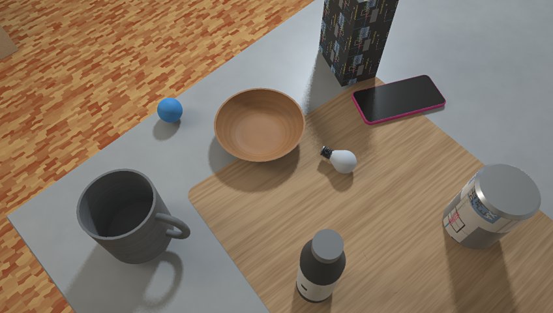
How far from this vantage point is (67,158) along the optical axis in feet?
5.27

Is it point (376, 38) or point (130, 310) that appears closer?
point (130, 310)

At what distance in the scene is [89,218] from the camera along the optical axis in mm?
479

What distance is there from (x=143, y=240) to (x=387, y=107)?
0.43 meters

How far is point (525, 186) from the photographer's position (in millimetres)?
448

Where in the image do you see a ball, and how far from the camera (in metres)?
(169, 109), 0.605 metres

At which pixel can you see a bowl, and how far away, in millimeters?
(259,124), 627 millimeters

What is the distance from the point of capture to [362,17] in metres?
0.56

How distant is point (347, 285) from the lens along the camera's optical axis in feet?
1.63

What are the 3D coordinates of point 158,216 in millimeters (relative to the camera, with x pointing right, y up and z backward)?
(-140, -72, -460)

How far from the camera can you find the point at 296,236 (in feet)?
1.75

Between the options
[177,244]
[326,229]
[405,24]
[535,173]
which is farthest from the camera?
[405,24]

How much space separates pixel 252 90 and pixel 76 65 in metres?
1.60

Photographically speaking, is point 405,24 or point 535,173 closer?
point 535,173

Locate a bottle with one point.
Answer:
[320, 266]

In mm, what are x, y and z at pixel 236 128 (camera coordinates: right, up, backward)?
(-64, 46, -622)

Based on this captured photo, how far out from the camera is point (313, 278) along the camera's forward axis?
39.6 cm

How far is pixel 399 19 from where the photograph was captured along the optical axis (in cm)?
76.9

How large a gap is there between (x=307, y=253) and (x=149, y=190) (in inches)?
9.48

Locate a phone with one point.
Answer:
(398, 99)

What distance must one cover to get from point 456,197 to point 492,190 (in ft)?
0.21
